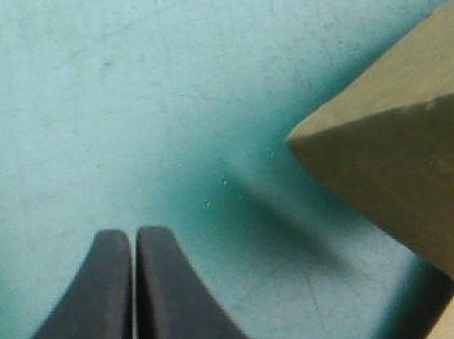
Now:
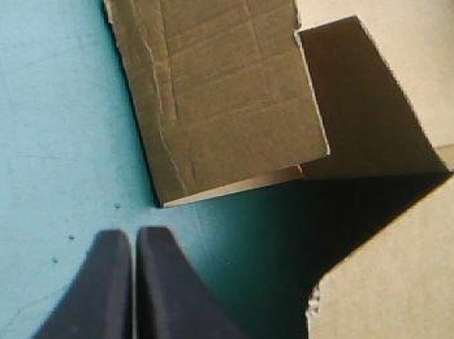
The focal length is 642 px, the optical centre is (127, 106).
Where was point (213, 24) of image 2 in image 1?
moved
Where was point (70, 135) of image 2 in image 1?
[225, 76]
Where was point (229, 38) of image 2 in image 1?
moved
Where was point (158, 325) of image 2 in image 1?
on the gripper
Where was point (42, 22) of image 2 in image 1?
out of view
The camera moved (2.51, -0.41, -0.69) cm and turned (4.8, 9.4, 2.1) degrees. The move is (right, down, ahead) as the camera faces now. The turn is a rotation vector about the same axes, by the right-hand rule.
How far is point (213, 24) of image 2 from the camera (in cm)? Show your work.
Same point in image 1: it moved, so can't triangulate
Depth ≈ 31.0 cm
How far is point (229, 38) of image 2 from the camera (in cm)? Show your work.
Same point in image 1: it moved, so can't triangulate
Depth ≈ 30.4 cm
